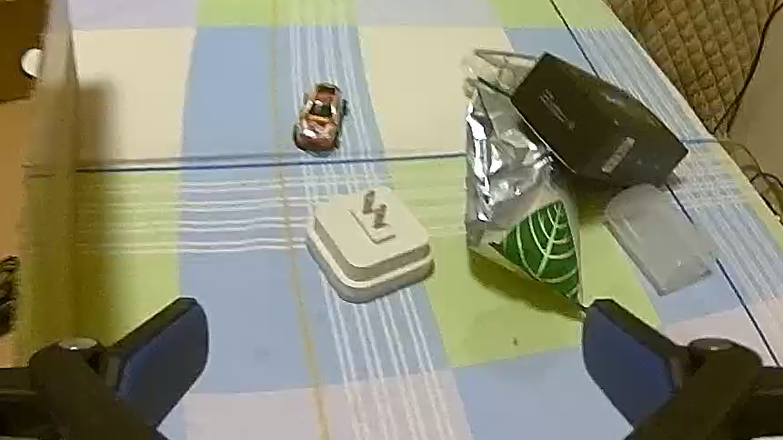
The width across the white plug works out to six centimetres.
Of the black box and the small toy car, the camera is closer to the black box.
